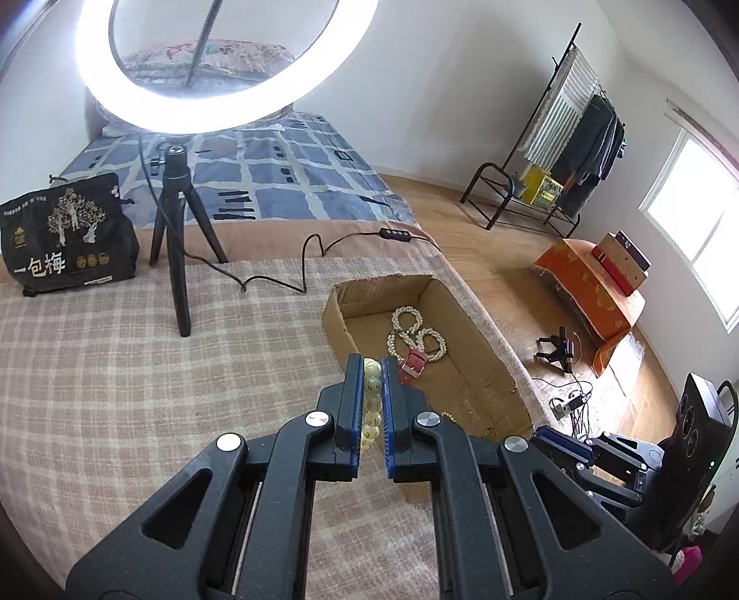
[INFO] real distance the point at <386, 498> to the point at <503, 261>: 148.9 centimetres
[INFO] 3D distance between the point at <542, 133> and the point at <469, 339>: 177.4 centimetres
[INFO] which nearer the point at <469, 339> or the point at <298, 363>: The point at <298, 363>
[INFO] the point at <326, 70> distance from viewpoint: 18.4 centimetres
